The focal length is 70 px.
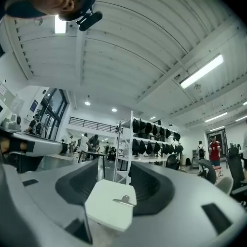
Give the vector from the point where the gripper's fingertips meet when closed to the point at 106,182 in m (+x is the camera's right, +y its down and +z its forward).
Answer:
(-0.163, 0.685, 0.638)

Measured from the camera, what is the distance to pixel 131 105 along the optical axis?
2.572m

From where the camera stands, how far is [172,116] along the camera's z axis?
3.190m

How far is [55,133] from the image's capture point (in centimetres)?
429.6

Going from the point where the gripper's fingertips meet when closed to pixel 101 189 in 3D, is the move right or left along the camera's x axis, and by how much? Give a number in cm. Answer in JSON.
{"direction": "left", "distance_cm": 17.7}

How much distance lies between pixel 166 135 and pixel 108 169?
2.927 metres

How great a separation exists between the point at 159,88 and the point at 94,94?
5.990 feet

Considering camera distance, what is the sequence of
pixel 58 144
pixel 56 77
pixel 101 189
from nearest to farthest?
pixel 58 144
pixel 101 189
pixel 56 77

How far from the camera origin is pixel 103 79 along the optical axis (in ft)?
5.945

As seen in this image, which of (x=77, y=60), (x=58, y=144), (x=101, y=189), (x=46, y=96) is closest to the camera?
(x=58, y=144)

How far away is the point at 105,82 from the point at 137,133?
1.652 metres

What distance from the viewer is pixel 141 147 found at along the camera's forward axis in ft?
4.316

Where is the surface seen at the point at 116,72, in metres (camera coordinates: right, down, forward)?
(-0.143, -1.283, 1.619)

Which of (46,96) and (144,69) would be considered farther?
(46,96)

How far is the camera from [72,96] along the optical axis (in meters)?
5.114

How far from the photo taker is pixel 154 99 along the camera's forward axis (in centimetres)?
247.8

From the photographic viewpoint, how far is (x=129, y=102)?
8.234 feet

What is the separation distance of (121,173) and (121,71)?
244.8cm

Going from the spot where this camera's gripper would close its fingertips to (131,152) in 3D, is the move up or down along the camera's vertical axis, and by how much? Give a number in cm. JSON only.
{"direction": "down", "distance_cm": 46.8}

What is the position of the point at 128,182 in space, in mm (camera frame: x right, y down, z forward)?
(127, 1030, 1074)

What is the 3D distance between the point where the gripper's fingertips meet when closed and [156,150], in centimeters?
165.5

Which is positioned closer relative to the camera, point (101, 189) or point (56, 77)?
point (101, 189)

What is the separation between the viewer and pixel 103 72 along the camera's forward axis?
1.598 metres

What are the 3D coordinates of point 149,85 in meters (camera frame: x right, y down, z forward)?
(0.782, -1.090, 1.965)

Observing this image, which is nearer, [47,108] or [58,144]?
[58,144]

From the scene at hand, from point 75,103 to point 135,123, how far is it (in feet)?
22.972

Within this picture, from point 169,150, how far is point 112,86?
2.424 m
